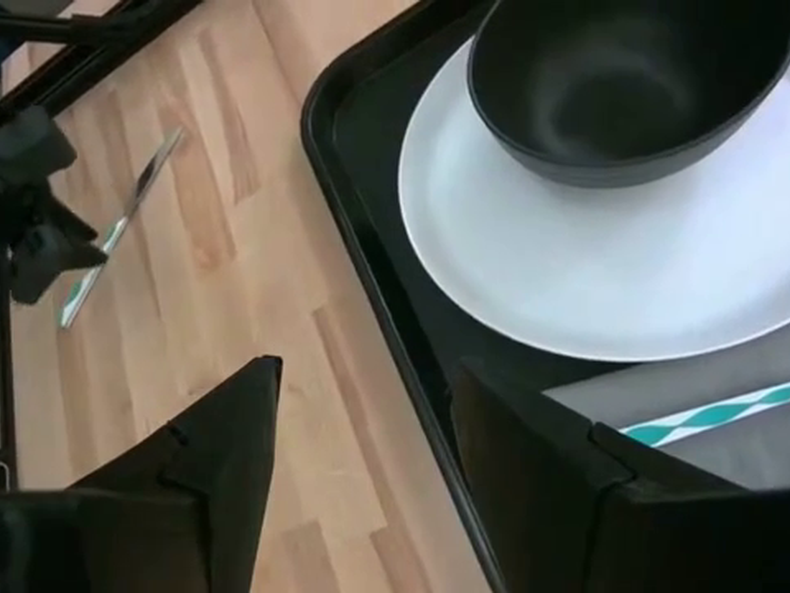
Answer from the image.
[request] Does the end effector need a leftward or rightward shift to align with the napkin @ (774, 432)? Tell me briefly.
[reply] My answer: right.
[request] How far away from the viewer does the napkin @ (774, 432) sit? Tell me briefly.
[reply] 248 mm or so.
